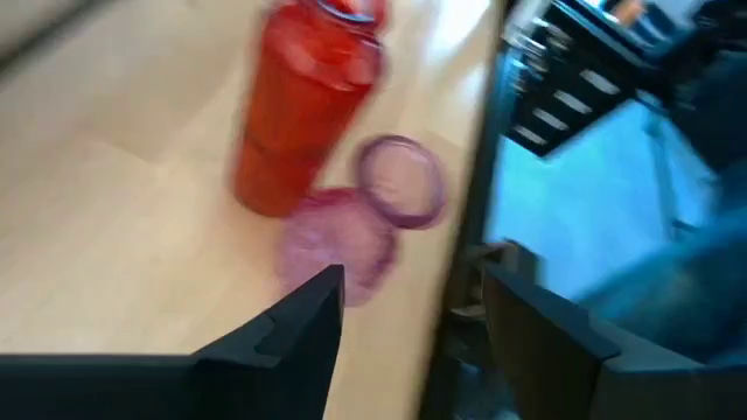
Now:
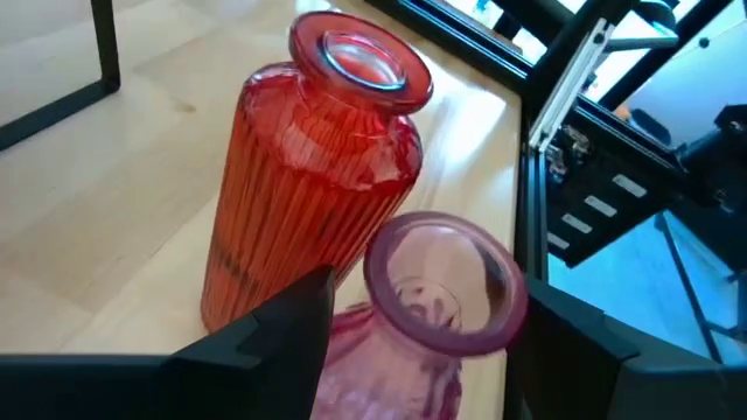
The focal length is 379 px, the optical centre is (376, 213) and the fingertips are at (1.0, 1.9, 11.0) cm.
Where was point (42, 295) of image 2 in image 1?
[113, 149]
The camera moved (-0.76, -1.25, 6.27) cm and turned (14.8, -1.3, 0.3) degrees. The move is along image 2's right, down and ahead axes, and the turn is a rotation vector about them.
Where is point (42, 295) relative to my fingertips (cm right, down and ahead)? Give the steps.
Match in image 1: (113, 149)
Lens distortion: small
Corrected for the turn = (113, 149) rotated by (-14.8, 1.3, -0.3) degrees = (128, 249)
Shift in x = 128 - 42 = 86 px
Pixels from centre = 128 - 376 = -248 px
Depth = (focal length × move right - pixels from centre × move ahead) / shift = (379 × (-0.76) - (-248) × 6.27) / 86 = (-288.04 - (-1554.96)) / 86 = 1266.92 / 86 = 14.7 cm
Right of the camera = (x - centre x) × depth / focal length = (42 - 376) × 14.7 / 379 = -13.0 cm
Down from the camera = (y - centre y) × depth / focal length = (295 - 213) × 14.7 / 379 = 3.2 cm
Offset = (right, down, depth) - fingertips = (-13.0, 3.2, 14.7) - (1.0, 1.9, 11.0) = (-14.0, 1.3, 3.7) cm
Between the fingers? no
